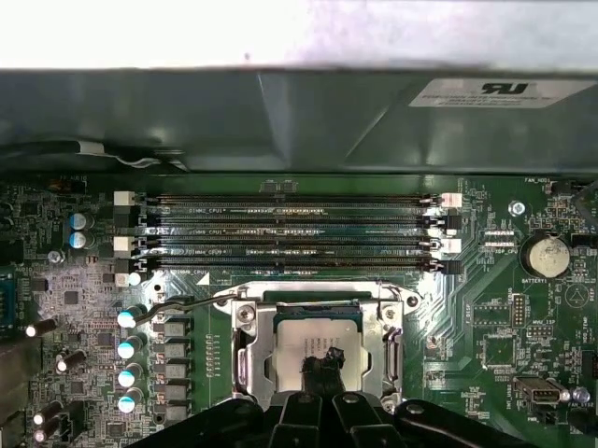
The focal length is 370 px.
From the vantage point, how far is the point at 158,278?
18.4 cm

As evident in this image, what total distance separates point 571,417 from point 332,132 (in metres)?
0.196

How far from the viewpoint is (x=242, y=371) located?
0.178 metres

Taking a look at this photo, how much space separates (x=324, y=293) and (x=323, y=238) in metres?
0.027

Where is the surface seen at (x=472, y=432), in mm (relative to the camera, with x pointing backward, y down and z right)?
(-95, 53, 45)

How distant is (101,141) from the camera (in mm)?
133

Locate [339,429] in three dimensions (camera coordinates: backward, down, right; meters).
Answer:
(-0.099, 0.054, 0.011)

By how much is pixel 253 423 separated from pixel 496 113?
10.0 centimetres

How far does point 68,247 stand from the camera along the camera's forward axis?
0.183m

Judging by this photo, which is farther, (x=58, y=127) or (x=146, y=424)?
(x=146, y=424)

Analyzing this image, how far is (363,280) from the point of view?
0.183 meters

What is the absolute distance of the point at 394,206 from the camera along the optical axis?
0.182 m

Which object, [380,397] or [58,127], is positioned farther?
[380,397]

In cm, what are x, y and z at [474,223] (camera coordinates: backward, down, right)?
(-18.5, -0.3, 8.9)

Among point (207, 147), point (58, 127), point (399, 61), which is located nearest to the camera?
point (399, 61)

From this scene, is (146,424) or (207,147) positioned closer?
(207,147)

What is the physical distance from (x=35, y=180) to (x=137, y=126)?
105mm

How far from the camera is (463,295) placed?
18.6cm

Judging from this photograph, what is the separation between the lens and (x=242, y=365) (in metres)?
0.177

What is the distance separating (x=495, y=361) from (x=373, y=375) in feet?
0.213

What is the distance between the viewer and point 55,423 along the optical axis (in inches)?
6.95

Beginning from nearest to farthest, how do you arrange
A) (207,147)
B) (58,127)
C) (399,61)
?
(399,61) < (58,127) < (207,147)

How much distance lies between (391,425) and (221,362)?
0.348ft
